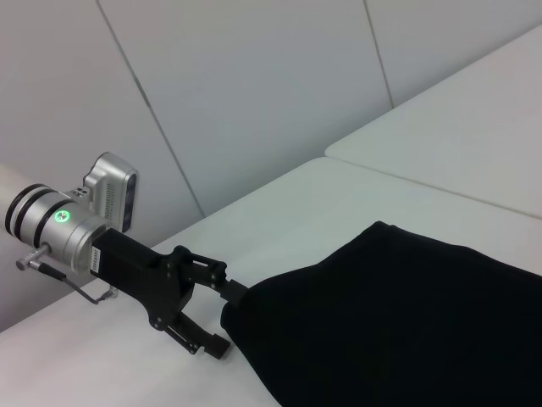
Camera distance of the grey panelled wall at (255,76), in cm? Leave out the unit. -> 82.1
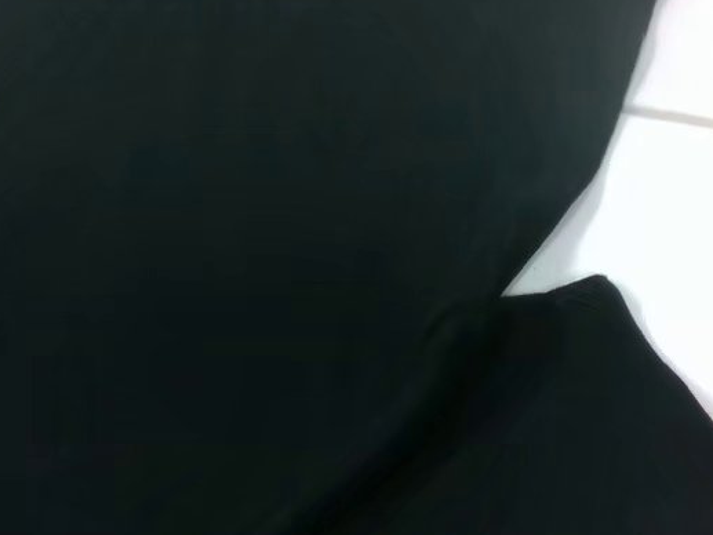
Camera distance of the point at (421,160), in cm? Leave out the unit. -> 32.7
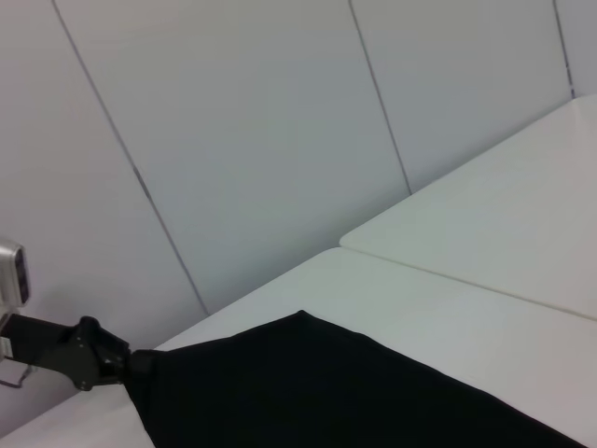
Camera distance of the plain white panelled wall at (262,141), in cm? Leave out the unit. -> 83.6
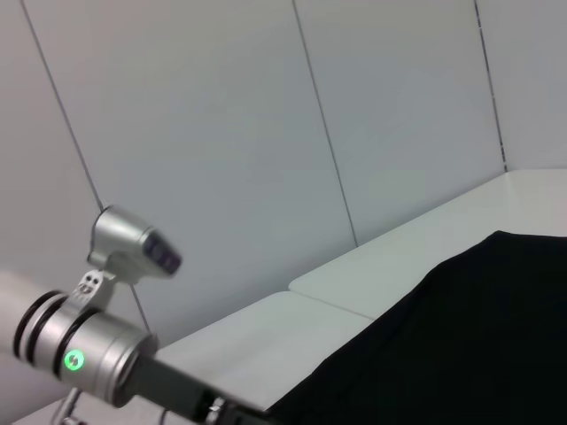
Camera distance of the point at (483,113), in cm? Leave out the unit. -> 106.5
